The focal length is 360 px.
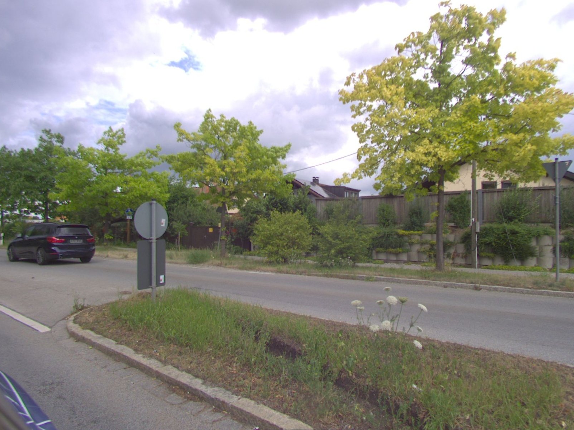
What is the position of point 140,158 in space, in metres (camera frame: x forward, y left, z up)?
(21.51, 8.65, 3.28)

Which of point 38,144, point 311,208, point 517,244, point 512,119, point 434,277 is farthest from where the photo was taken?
point 38,144

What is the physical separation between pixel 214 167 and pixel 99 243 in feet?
17.3

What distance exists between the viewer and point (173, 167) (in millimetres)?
14247

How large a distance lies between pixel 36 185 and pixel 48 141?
3468 mm

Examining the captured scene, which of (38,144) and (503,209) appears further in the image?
(38,144)

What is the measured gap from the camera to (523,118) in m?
7.56

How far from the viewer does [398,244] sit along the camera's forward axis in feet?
52.9

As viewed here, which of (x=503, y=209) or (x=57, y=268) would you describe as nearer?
(x=57, y=268)

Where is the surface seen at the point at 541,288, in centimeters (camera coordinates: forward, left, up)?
(737, -537, -152)

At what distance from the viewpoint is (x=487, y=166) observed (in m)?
9.67

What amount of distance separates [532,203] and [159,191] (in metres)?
18.8

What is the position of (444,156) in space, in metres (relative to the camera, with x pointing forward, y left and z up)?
(8.70, -3.90, 1.41)

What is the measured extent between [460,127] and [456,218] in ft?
26.6

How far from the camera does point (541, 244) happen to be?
13023 mm

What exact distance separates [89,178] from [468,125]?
60.1 ft

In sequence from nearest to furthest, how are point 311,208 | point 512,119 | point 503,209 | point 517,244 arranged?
point 512,119
point 517,244
point 503,209
point 311,208

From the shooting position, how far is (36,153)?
25.6m

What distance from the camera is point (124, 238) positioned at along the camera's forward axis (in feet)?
99.8

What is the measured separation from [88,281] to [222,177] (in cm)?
553

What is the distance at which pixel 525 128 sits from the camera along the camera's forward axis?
8540mm

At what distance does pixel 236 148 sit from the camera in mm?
14795

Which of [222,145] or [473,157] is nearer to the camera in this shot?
[473,157]
